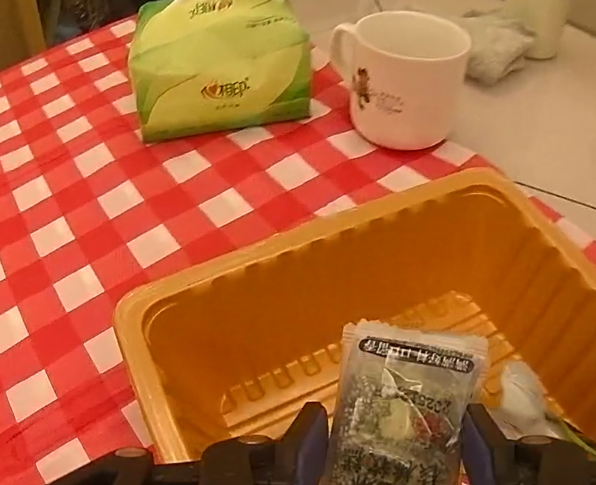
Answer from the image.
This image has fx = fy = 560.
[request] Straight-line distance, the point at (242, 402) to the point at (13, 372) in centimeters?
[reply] 13.9 cm.
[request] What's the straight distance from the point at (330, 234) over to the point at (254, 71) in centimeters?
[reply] 18.2 cm.
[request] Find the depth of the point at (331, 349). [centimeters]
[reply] 29.2 cm.
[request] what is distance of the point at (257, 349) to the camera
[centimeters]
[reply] 27.3 cm.
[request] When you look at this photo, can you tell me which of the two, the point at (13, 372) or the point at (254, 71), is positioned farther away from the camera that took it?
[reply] The point at (254, 71).
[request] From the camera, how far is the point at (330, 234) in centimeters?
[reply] 26.4 cm.
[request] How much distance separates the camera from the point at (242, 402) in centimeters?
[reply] 27.3 cm.
